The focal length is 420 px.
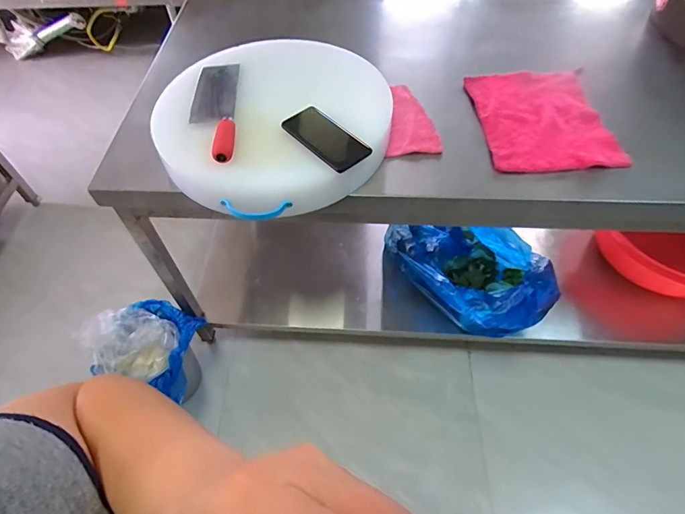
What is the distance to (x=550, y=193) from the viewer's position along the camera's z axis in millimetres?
791

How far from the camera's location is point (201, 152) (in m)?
0.772

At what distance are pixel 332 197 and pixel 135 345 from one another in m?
0.744

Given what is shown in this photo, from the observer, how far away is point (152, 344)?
1.123 meters

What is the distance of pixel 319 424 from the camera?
4.316 ft

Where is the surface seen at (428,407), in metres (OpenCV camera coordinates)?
(0.270, 0.477, 1.348)

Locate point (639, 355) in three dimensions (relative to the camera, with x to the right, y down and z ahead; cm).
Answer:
(93.3, 31.1, 138.2)

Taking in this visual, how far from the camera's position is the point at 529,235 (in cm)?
152.1

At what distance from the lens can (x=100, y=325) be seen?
108.9 centimetres

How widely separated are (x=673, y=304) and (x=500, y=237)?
2.156 feet

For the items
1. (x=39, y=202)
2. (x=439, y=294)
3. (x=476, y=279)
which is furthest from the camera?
(x=39, y=202)

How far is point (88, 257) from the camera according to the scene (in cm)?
160.7

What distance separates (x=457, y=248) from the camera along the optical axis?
1294mm

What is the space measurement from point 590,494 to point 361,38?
1.380 m

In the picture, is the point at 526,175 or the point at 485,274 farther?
the point at 485,274

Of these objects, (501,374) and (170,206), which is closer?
(170,206)

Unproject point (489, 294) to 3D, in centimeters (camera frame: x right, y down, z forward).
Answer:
(41.1, 10.5, 120.3)

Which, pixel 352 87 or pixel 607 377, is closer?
pixel 352 87

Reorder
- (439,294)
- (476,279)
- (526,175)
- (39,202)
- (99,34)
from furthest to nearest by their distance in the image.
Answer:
(99,34)
(39,202)
(476,279)
(439,294)
(526,175)

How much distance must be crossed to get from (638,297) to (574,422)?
467mm

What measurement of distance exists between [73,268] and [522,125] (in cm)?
164.6

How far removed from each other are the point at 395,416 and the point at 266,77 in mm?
1058

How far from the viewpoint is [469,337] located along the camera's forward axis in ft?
4.234
